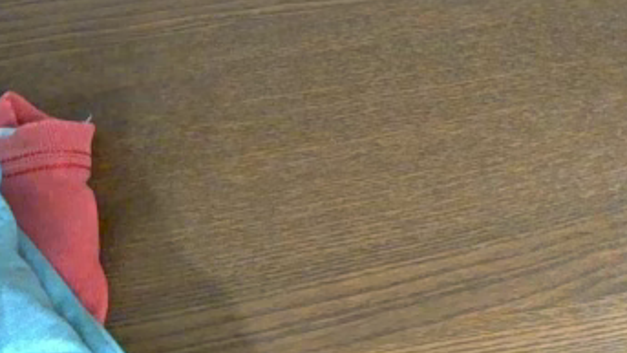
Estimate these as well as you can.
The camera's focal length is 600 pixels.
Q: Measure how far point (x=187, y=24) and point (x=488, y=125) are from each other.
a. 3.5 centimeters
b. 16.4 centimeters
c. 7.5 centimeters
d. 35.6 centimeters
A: b
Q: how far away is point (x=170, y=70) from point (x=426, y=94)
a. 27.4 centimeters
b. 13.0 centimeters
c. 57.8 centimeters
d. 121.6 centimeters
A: b
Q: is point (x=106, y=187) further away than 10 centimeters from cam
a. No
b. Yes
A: b
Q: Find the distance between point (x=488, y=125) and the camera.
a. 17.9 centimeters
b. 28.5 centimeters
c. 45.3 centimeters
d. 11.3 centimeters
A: b
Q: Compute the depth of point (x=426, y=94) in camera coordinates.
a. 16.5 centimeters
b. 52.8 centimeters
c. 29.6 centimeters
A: c
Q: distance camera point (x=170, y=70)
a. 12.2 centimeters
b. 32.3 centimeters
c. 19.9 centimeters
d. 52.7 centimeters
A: b
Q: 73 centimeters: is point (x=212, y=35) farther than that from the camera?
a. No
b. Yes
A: a
